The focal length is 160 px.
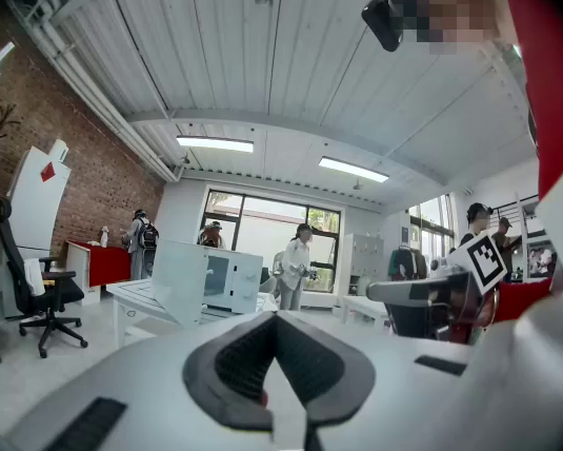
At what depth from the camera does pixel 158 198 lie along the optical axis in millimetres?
3102

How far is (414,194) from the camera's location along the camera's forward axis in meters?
3.027

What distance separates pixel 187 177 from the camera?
337.9cm

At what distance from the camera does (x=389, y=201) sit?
383.3 centimetres

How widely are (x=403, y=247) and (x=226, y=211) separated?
497.8cm

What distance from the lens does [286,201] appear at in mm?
4022

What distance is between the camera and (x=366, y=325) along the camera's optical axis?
259.4 centimetres

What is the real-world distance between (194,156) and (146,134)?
103.2 cm

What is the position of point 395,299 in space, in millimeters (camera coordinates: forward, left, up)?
(159, -139, -88)

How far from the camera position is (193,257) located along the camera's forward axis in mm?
406

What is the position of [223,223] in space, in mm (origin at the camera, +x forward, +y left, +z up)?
(3611, 1367, 45)

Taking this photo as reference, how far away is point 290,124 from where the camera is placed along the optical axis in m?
1.919

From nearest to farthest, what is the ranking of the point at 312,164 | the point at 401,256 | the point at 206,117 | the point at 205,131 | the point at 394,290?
1. the point at 394,290
2. the point at 206,117
3. the point at 205,131
4. the point at 312,164
5. the point at 401,256

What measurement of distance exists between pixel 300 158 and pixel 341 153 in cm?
72.8

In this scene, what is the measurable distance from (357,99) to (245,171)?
256.5 cm

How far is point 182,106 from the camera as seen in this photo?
1734 millimetres

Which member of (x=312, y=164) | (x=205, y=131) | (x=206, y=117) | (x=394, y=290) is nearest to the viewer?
(x=394, y=290)

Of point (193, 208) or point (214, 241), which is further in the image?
point (193, 208)

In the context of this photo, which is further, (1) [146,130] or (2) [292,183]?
(2) [292,183]

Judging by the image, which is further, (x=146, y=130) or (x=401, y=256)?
(x=401, y=256)

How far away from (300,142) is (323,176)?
43.07 inches

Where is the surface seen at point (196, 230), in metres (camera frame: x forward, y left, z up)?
(3.260, 1.897, -0.091)

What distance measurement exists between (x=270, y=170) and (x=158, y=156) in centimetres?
230.8
